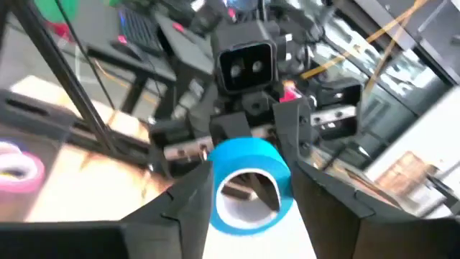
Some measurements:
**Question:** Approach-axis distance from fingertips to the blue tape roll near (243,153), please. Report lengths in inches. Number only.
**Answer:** 0.6

